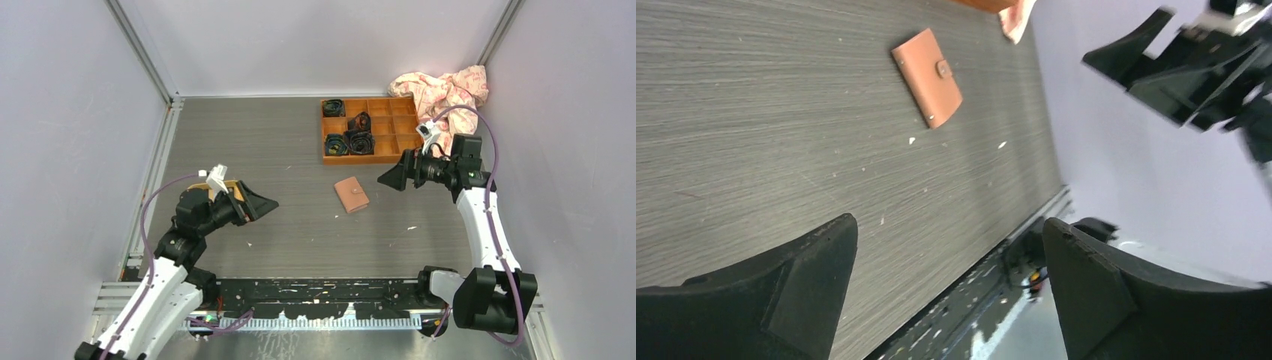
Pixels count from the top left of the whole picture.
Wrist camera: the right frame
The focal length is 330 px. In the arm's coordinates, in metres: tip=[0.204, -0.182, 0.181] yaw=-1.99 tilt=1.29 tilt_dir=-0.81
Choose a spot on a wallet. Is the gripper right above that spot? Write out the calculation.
Wallet: at (926, 77)
Going straight down, the gripper lands at: (773, 234)
Gap right in the picture ≈ 0.146 m
Gap up in the picture ≈ 0.193 m
Picture right, in the arm's axes = (cos(yaw), sin(yaw)) = (cos(-1.99), sin(-1.99)) = (-0.407, -0.913)
Picture up, in the arm's axes = (-sin(yaw), cos(yaw)) = (0.913, -0.407)
Move = gap right * picture right + gap up * picture up = 0.146 * (-0.407, -0.913) + 0.193 * (0.913, -0.407) = (0.117, -0.212) m
New position = tip + move = (0.204, -0.182) + (0.117, -0.212) = (0.321, -0.394) m
Length of the move = sqrt(0.117^2 + (-0.212)^2) = 0.242 m
Lined up (within 0.02 m)? 0.242 >= 0.02, so no
